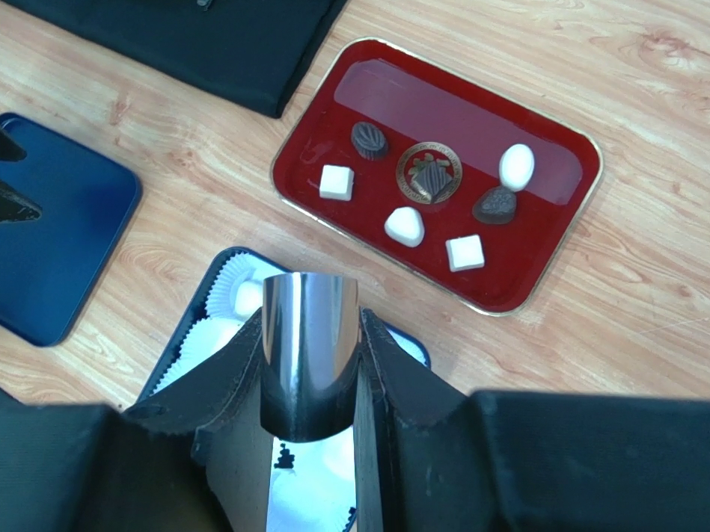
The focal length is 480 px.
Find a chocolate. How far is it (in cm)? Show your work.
Position in the image: (369, 140)
Edge pixels: (353, 126), (384, 156)
Size in pixels = √((384 − 353)² + (156 − 126)²) = 43 px
Physical size ≈ 3.7 cm
Depth = focal length × physical size / size in pixels = 480 × 3.7 / 43 = 41.3 cm
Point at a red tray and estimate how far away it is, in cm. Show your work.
Position in the image: (386, 88)
Edge pixels: (312, 99), (563, 240)
Size in pixels = √((563 − 312)² + (240 − 99)²) = 288 px
Physical size ≈ 23.9 cm
Depth = focal length × physical size / size in pixels = 480 × 23.9 / 288 = 39.8 cm
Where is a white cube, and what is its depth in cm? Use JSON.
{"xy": [336, 174], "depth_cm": 41.2}
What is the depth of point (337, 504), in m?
0.355
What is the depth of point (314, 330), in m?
0.110
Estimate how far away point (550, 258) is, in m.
0.373
